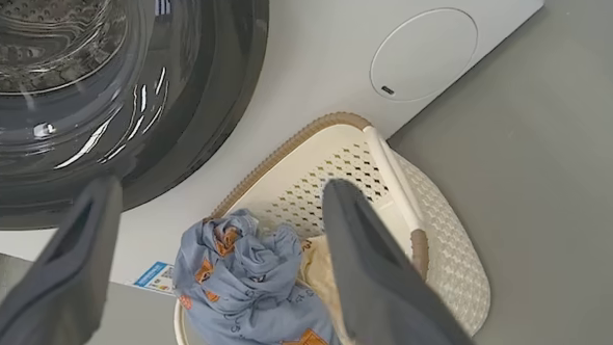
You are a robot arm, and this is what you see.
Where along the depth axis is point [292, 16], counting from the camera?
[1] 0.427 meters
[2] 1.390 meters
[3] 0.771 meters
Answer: 1
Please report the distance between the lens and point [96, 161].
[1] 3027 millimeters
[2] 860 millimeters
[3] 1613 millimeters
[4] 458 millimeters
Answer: 4
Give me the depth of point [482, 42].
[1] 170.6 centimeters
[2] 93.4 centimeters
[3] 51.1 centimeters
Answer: 3
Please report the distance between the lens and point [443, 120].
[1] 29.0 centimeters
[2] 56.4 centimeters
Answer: 2
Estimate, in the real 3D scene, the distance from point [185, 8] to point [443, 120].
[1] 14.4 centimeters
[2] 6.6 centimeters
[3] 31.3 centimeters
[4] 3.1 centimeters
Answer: 3
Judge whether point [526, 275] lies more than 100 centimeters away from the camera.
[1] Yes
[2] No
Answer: 2
